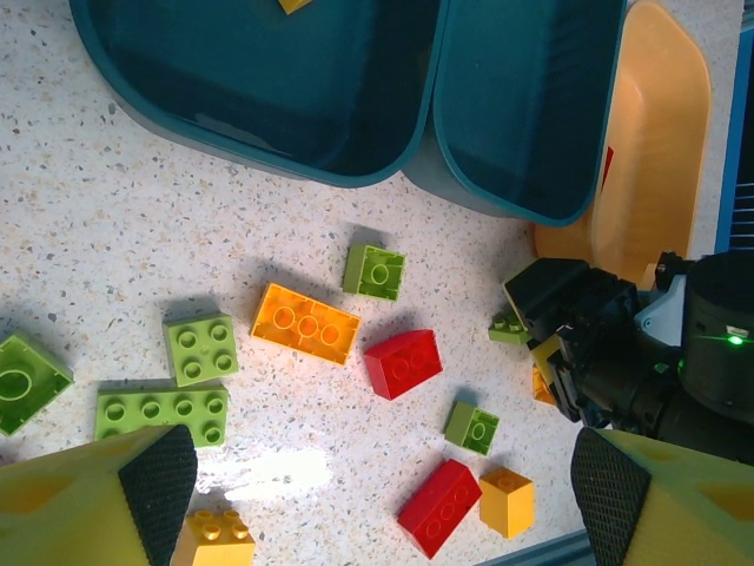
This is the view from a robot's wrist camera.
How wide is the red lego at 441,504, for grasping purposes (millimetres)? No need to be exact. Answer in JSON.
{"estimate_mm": 37}
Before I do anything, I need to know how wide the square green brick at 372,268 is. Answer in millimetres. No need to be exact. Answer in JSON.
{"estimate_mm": 36}
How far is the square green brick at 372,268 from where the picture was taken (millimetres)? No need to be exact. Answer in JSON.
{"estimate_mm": 290}
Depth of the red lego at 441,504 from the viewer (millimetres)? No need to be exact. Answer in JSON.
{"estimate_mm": 332}
